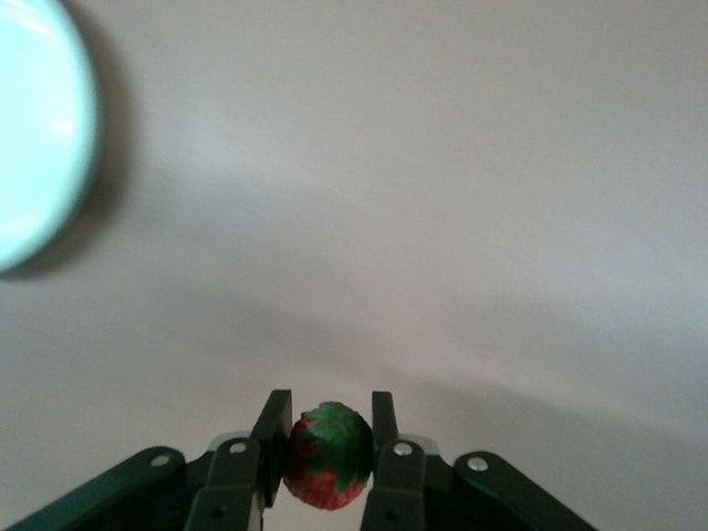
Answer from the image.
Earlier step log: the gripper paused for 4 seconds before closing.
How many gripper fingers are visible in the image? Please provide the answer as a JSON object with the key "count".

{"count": 2}

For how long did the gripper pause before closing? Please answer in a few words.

4 seconds

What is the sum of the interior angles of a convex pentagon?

The interior angles of a convex pentagon sum to 540 degrees.

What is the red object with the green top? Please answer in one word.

Strawberry

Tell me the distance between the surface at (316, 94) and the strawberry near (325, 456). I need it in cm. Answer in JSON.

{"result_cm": 19.8}

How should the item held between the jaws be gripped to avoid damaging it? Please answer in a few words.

Gently, with light pressure.

